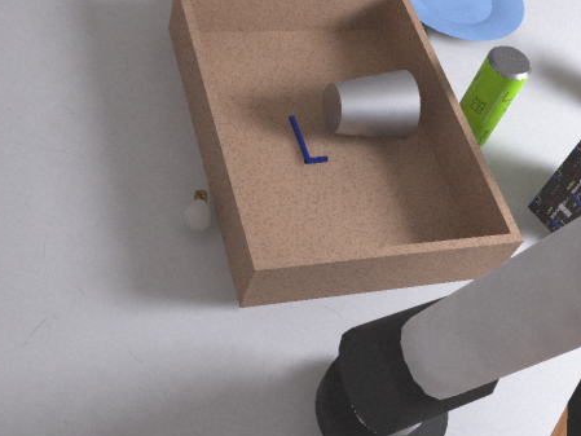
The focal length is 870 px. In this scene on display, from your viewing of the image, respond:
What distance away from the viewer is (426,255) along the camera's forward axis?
2.951ft

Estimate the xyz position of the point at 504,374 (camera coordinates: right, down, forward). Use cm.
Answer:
(15.5, 11.4, 64.1)

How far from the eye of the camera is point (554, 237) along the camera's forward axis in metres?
0.55

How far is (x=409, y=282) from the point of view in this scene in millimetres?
945

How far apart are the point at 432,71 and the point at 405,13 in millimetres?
101

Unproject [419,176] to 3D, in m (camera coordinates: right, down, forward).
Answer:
(0.155, -0.050, 1.047)

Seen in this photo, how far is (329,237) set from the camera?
0.96m

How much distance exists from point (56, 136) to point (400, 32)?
46.0 centimetres

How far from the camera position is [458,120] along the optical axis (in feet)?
3.32

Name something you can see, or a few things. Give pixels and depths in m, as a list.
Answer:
- bulb (198,212): 0.908 m
- cup (373,105): 0.998 m

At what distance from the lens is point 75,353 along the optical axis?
32.29 inches

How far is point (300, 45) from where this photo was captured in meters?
1.13

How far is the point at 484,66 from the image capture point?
101.0 cm

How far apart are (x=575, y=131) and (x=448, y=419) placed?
1.573ft
